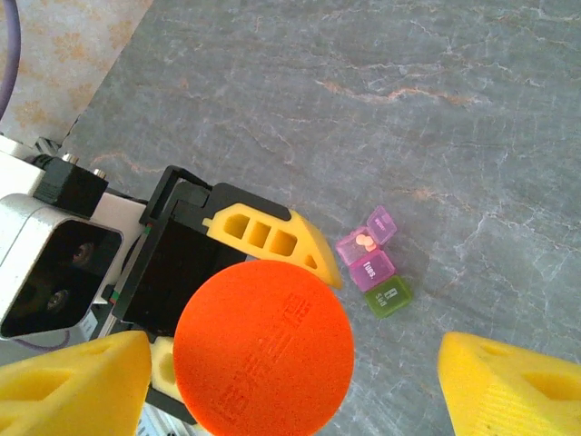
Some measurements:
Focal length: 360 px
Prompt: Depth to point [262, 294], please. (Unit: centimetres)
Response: Point [262, 294] sits about 9.8 centimetres away.

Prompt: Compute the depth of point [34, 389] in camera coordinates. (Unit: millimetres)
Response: About 71 millimetres from the camera.

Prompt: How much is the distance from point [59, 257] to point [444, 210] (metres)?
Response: My estimate is 0.321 metres.

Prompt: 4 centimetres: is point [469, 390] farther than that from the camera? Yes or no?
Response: Yes

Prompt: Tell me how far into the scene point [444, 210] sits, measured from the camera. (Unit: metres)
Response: Somewhere near 0.345 metres.

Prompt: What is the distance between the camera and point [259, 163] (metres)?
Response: Point [259, 163] sits about 0.447 metres away.

